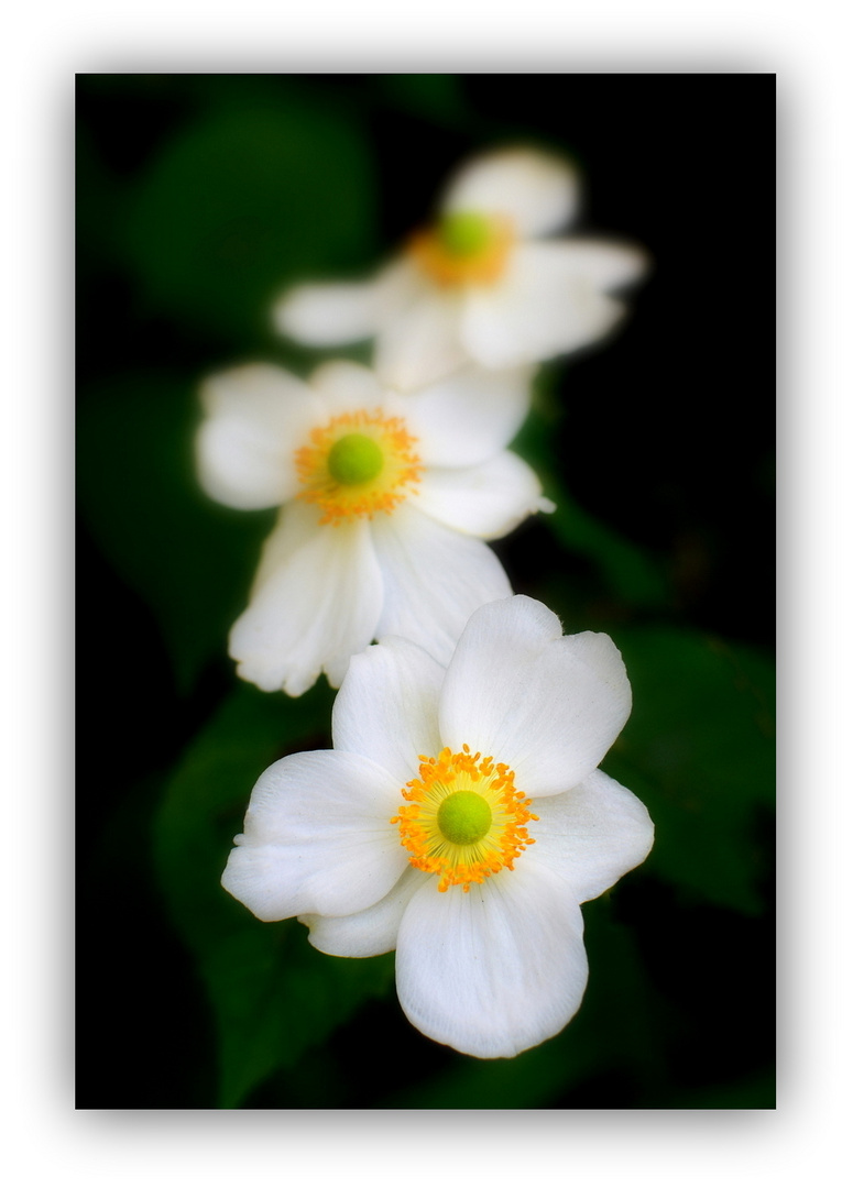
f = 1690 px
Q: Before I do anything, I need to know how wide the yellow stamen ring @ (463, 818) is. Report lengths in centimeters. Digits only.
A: 2.1
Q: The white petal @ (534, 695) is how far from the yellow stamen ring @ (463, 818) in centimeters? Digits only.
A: 2.2
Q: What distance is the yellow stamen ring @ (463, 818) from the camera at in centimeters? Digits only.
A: 25.5
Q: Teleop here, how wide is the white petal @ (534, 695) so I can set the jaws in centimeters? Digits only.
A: 2.8
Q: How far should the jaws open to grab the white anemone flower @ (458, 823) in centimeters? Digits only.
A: 6.4
